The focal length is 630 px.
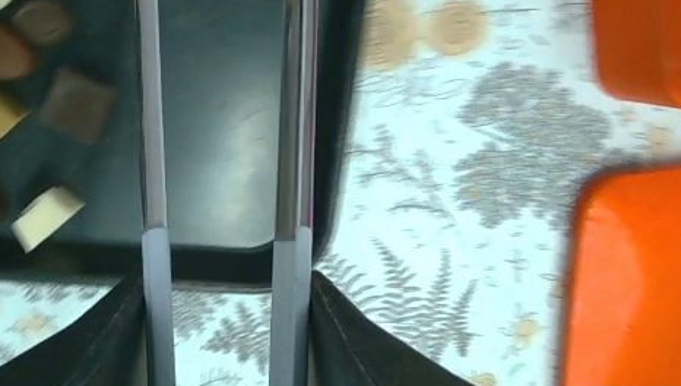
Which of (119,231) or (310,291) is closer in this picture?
(310,291)

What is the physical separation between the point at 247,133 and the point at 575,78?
18.0 centimetres

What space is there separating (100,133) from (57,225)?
0.153 ft

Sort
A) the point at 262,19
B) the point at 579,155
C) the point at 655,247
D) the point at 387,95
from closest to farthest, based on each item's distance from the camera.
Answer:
the point at 262,19, the point at 387,95, the point at 579,155, the point at 655,247

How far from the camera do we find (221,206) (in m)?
0.320

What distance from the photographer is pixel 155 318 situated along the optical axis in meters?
0.120

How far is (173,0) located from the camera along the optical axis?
0.946 ft

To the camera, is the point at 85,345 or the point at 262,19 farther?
the point at 262,19

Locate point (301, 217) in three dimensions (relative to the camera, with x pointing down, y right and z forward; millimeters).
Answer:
(5, -8, 119)

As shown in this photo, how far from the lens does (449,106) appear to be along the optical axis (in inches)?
13.56

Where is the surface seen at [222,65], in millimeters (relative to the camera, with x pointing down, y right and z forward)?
(-62, -58, 303)

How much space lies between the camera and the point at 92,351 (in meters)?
0.090

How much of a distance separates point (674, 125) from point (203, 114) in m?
0.267

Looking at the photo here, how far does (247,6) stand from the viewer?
29.9 centimetres

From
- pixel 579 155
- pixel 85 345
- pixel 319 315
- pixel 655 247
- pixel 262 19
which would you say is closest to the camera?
pixel 85 345

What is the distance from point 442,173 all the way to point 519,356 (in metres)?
0.130

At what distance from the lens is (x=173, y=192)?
1.019 ft

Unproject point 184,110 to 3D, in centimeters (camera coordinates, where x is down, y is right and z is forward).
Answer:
(-4.1, -7.7, 30.3)

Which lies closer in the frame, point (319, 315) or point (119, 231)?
point (319, 315)

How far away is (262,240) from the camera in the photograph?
33.0 cm

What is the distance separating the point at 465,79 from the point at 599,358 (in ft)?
0.650

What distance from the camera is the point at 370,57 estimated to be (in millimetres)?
324

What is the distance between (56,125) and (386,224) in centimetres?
17.9
